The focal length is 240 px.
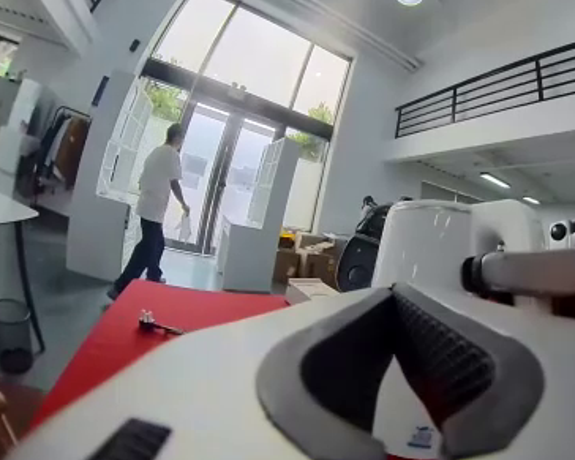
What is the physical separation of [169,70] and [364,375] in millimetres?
4195

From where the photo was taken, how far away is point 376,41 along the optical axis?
3.182m

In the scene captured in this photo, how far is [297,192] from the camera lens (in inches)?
154.70

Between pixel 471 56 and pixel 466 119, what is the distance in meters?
1.179

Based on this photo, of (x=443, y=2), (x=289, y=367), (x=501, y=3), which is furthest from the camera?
(x=443, y=2)

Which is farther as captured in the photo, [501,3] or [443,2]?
[443,2]

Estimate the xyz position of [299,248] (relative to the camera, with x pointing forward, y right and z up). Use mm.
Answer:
(3786, 174, -291)

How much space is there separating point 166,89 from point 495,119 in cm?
470.8

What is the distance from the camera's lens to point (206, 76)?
3.226 meters

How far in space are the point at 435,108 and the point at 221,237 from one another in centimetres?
376.2

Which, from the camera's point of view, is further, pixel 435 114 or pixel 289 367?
pixel 435 114

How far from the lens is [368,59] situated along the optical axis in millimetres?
3462

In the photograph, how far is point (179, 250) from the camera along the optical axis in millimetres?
3696

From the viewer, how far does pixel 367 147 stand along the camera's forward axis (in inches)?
149.79

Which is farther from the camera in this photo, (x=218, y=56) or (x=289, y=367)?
(x=218, y=56)

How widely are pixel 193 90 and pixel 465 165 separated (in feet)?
15.553

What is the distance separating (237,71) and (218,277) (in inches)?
114.07

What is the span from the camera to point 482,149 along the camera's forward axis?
234.2cm

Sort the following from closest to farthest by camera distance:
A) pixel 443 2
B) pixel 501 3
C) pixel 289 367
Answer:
pixel 289 367
pixel 501 3
pixel 443 2

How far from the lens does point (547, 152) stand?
6.091 feet

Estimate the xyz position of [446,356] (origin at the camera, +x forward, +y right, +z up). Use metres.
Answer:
(0.072, 0.052, -0.050)

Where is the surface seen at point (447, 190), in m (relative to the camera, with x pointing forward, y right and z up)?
(4.401, 3.482, 0.771)

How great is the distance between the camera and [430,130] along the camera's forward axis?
10.059 ft
